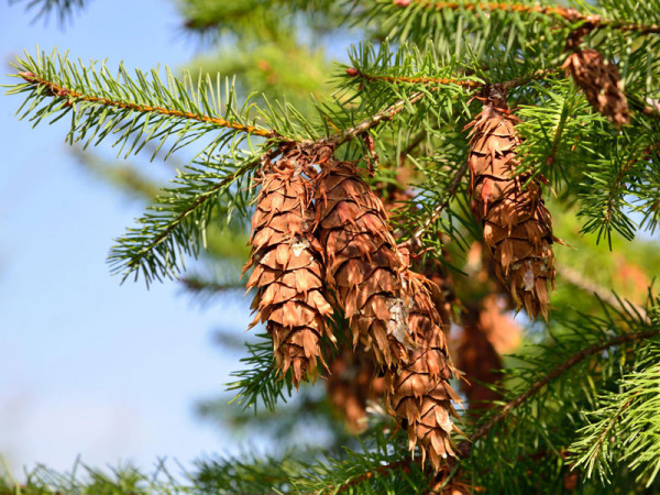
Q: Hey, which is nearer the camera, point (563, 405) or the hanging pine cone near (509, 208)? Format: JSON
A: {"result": "hanging pine cone near (509, 208)"}
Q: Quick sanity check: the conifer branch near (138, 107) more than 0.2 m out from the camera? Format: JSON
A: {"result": true}
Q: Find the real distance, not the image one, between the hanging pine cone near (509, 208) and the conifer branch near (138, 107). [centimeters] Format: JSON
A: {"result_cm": 12.8}
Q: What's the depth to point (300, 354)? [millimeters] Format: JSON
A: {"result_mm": 306}
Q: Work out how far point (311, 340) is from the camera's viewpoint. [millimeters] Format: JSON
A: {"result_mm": 305}
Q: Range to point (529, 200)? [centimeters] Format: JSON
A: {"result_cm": 30.6}
